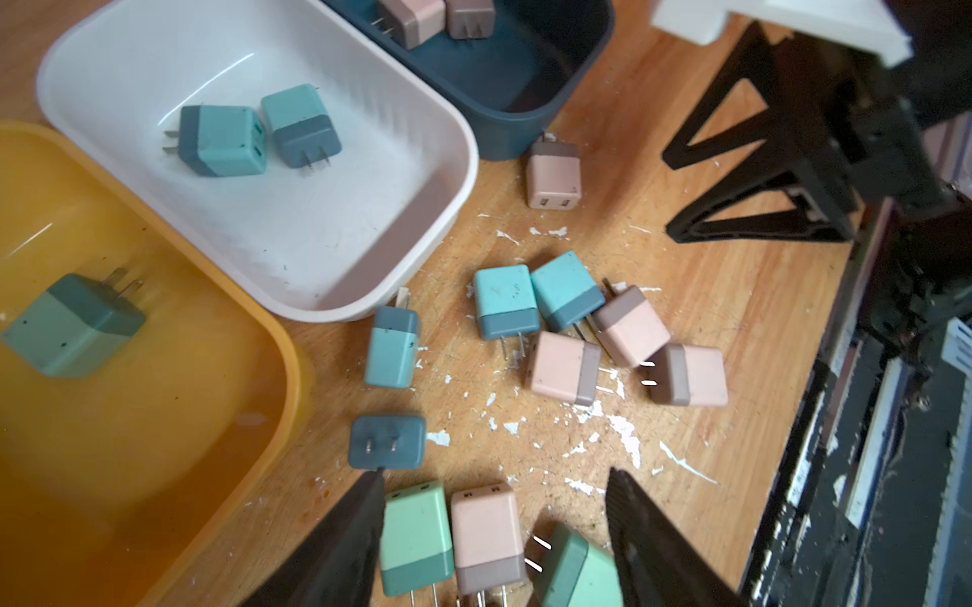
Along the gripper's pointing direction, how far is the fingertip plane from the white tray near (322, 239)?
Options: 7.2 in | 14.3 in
7.2 in
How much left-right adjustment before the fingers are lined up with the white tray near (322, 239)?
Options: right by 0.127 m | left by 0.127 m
left by 0.127 m
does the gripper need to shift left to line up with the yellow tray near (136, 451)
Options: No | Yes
Yes
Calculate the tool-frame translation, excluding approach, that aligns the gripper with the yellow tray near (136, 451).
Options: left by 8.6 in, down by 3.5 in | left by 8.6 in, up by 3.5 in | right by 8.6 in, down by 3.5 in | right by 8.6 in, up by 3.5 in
left by 8.6 in, down by 3.5 in
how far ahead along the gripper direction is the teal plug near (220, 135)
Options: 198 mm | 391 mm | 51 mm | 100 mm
198 mm
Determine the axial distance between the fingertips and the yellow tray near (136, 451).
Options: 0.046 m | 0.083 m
0.083 m
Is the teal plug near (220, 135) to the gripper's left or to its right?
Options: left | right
left
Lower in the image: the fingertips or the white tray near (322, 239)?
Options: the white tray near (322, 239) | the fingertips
the fingertips
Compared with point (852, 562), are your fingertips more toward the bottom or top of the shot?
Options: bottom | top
top
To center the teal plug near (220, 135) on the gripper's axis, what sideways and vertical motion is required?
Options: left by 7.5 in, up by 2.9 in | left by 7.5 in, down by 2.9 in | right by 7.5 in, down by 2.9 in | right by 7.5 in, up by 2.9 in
left by 7.5 in, up by 2.9 in
